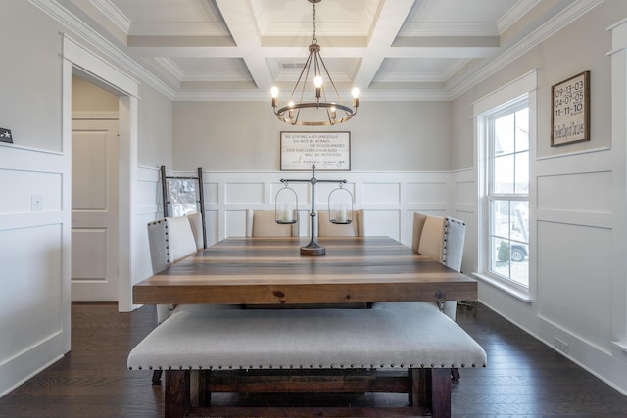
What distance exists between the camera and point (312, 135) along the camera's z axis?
14.5 feet

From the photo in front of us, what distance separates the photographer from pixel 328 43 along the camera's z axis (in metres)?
3.04

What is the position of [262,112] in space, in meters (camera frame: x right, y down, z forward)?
(-0.65, -1.22, 4.41)

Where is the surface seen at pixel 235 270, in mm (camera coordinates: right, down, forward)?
(-365, 289, 1636)

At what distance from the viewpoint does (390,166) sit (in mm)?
4445

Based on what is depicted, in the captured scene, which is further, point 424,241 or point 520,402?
point 424,241

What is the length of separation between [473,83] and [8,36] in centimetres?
392

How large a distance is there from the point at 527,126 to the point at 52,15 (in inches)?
144

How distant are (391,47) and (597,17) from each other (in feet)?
4.59

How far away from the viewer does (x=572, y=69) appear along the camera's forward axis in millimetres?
2346

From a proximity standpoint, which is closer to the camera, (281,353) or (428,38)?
(281,353)

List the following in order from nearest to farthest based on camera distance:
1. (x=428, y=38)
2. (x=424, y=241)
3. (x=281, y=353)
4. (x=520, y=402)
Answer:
(x=281, y=353) → (x=520, y=402) → (x=424, y=241) → (x=428, y=38)

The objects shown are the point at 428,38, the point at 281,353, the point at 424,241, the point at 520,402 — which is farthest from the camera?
the point at 428,38

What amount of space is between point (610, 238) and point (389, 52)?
7.15 feet

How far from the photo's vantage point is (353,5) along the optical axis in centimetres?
264

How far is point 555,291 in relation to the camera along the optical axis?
2525 millimetres

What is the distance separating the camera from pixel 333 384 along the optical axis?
1.51 meters

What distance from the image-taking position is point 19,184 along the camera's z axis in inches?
80.5

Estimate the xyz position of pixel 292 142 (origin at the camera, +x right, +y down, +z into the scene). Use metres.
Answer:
(-0.27, -0.84, 4.40)

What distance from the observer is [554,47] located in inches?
99.9

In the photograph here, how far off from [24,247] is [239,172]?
2544mm

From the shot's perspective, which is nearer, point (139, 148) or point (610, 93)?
point (610, 93)

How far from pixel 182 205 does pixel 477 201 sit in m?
3.26
